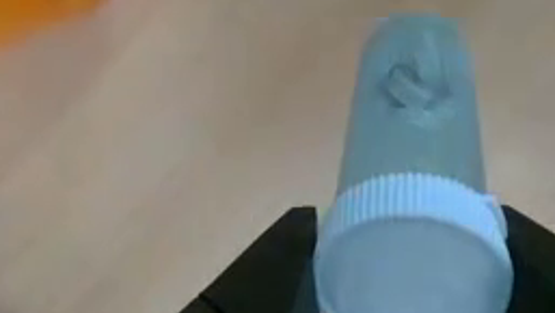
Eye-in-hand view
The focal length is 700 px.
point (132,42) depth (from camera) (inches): 7.4
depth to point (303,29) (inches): 6.9
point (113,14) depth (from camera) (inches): 7.3
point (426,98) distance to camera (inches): 4.5
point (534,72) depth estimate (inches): 6.4
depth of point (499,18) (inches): 6.3
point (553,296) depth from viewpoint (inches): 3.0
